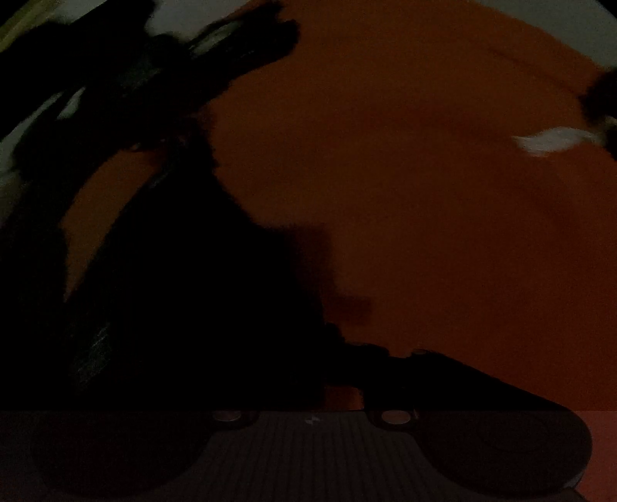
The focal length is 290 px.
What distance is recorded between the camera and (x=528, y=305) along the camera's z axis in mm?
173

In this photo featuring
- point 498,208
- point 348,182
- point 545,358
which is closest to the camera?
point 545,358

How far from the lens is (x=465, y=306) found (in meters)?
0.190

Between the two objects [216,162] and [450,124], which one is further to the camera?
[216,162]

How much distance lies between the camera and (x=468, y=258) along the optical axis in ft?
0.659

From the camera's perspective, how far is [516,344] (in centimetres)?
16.7

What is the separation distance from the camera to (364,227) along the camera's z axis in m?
0.236

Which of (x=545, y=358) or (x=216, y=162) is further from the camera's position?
(x=216, y=162)

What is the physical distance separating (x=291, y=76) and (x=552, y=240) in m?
0.381

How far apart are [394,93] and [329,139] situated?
0.353ft

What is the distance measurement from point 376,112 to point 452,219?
0.155 meters

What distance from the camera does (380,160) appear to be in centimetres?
25.7

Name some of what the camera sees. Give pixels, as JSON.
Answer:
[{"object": "pale tag", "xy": [551, 140]}]

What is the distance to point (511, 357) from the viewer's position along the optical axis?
0.165 m

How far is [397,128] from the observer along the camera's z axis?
0.871 ft

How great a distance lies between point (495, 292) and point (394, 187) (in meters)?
0.126

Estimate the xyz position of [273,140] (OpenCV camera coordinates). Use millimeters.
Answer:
(-41, -141, 297)

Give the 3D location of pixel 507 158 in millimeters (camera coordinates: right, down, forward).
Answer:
(192, -106, 216)
